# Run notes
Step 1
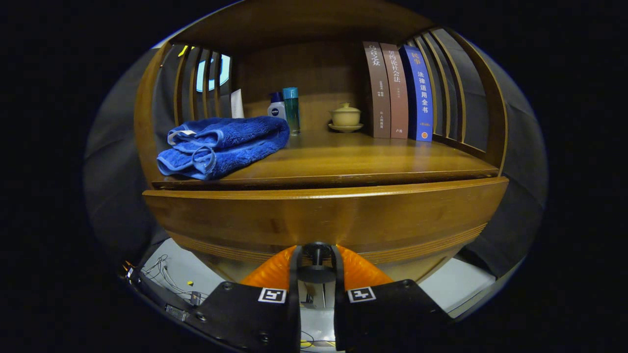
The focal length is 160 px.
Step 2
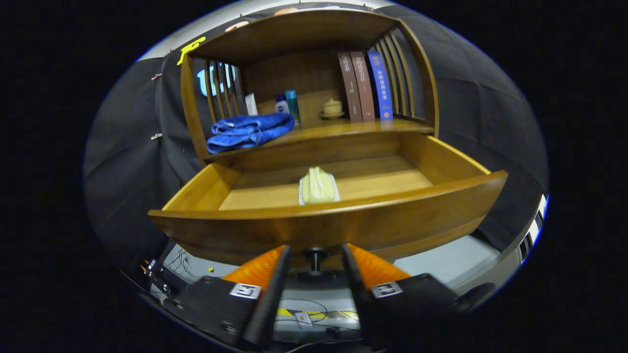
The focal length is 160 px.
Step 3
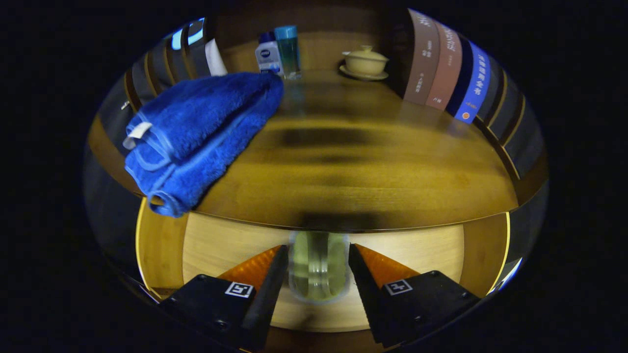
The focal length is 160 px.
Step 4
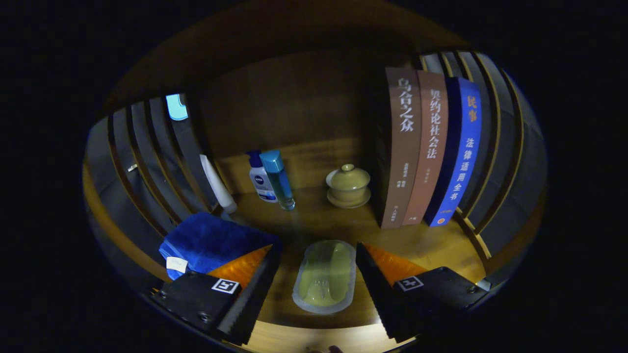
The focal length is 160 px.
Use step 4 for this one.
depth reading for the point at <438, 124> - 13 cm
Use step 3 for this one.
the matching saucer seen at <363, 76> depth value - 20 cm
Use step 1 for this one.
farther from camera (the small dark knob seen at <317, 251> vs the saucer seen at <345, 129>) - The saucer
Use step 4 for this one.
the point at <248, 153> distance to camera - 30 cm
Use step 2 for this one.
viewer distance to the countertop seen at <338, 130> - 31 cm
